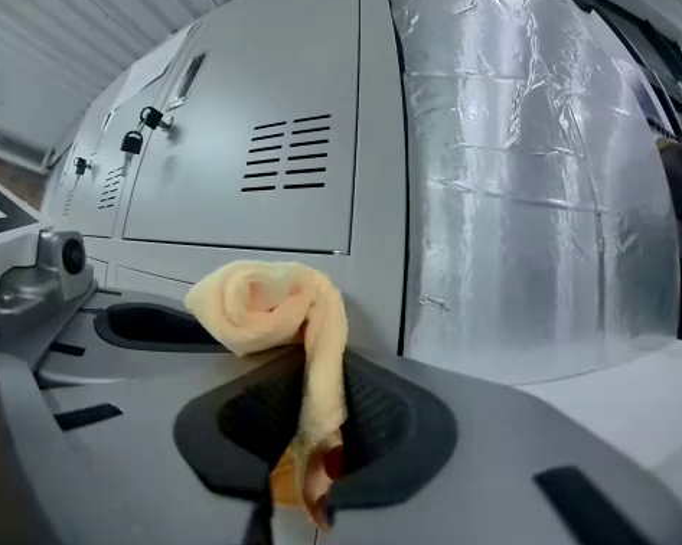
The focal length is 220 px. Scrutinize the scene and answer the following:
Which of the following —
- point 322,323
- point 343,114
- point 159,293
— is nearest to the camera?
point 322,323

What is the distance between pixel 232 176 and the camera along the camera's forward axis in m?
0.144

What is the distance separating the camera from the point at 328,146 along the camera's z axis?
12.8 centimetres

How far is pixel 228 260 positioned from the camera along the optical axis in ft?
0.463

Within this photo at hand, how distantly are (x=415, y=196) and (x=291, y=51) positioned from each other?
187 millimetres

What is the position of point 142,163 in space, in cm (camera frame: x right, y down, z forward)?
(-23.8, -12.3, 17.7)

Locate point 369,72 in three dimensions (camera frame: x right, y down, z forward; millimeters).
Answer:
(26, -148, 123)

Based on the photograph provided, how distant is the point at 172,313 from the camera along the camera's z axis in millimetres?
110

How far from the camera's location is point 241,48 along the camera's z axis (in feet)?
0.510

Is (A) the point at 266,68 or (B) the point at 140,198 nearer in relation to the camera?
(A) the point at 266,68

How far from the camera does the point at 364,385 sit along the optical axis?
88 millimetres

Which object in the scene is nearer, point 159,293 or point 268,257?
point 268,257

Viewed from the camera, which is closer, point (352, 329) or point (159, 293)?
point (352, 329)

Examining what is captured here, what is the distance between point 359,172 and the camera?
0.124 metres

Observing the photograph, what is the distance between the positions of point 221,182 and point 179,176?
0.061 m

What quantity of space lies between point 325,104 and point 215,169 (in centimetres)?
10.3

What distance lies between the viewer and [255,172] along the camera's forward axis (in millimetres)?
140

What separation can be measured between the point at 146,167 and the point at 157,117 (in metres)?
0.060

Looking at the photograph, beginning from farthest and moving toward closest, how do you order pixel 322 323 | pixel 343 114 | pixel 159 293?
pixel 159 293 > pixel 343 114 > pixel 322 323

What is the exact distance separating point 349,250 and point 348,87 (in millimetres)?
123

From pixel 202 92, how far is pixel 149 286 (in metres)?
0.216

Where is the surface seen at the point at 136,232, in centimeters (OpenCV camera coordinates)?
(-21.4, -3.4, 17.0)

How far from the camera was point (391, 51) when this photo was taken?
0.393 feet
